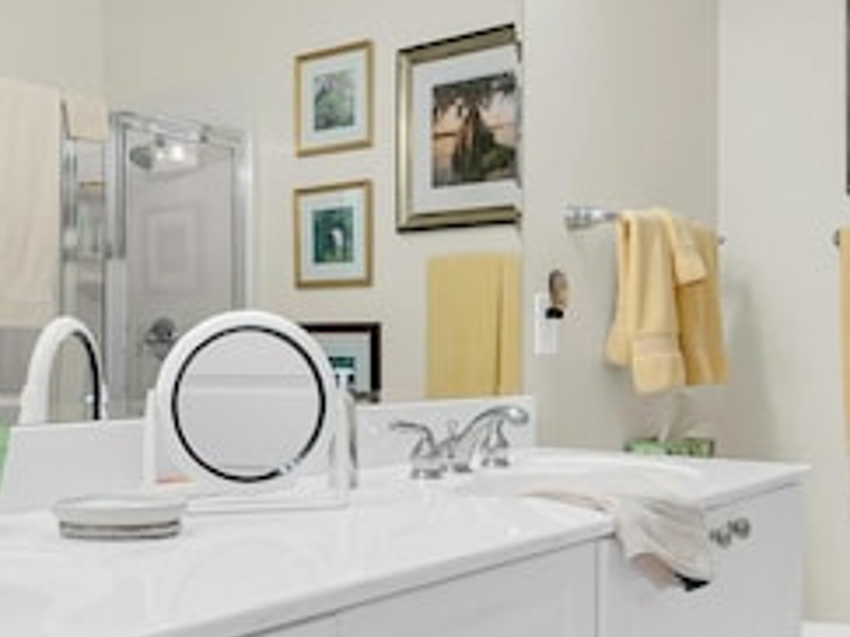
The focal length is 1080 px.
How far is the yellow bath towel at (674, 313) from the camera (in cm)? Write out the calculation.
Edge pixels: (662, 209), (661, 394)
Physical size ≈ 38.4 cm
Apparent size = √((662 − 661)² + (394 − 209)²) = 185 px
Distance = focal length × physical size / apparent size = 1080 × 38.4 / 185 = 224.2 cm
